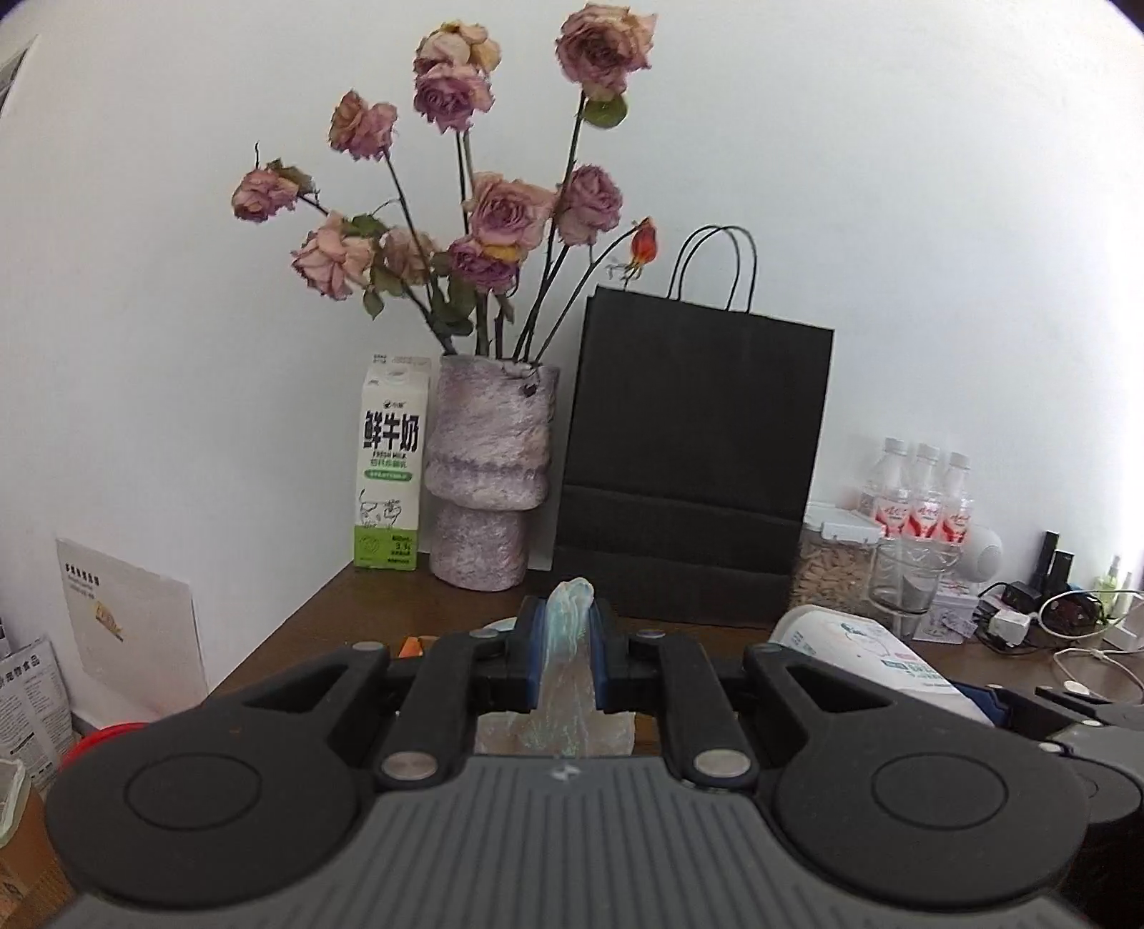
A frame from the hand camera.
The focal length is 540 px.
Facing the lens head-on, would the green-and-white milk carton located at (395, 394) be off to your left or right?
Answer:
right
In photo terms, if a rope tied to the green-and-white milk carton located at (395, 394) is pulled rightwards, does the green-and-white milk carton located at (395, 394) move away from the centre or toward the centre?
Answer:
toward the centre
